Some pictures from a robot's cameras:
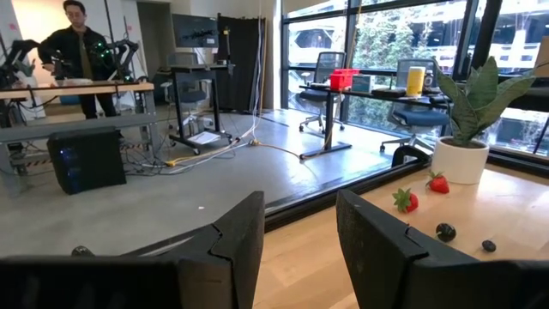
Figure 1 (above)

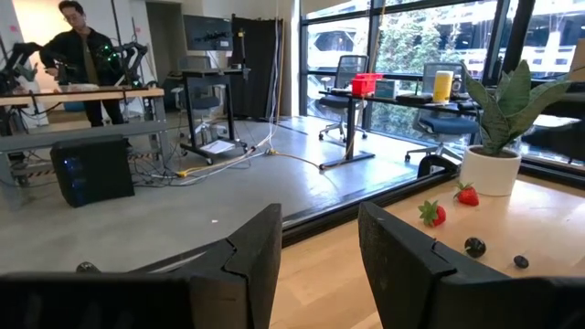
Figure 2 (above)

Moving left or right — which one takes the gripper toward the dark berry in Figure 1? right
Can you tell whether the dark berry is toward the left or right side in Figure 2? right
